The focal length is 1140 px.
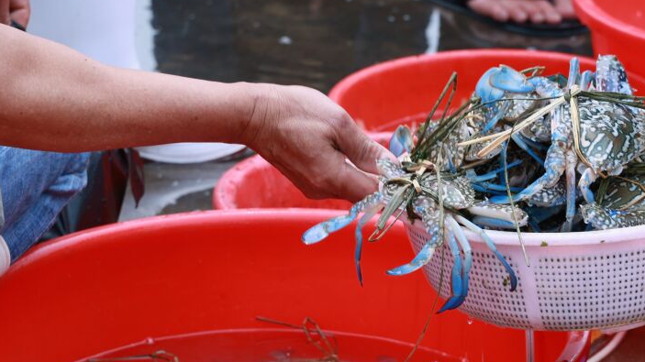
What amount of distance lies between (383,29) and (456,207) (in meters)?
2.21

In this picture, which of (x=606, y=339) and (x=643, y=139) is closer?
(x=643, y=139)

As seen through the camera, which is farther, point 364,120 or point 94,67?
point 364,120

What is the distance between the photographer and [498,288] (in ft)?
4.26

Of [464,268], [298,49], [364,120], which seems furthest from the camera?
[298,49]

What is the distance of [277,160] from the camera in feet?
4.95

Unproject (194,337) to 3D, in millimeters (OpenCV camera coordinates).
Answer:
(-215, 263, 1940)

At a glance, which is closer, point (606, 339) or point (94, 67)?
point (94, 67)

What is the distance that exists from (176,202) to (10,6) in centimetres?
61

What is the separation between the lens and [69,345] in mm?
1844

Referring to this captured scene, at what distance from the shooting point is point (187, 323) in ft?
6.35

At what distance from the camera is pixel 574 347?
1.44m

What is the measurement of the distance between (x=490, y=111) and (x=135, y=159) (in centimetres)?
98

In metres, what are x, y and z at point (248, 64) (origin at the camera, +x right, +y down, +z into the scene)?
(-0.21, -0.33, 3.20)

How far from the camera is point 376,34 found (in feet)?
11.2

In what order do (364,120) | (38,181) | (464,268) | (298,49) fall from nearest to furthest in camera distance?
(464,268) < (38,181) < (364,120) < (298,49)

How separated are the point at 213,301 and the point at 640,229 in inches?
35.1

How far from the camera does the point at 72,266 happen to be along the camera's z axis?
1.77 meters

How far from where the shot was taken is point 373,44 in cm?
333

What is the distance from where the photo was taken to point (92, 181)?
2031 millimetres

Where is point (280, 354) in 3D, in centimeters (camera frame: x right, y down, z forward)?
(-7, 29, 192)

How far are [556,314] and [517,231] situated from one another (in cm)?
13

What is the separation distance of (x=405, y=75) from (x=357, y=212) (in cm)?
124
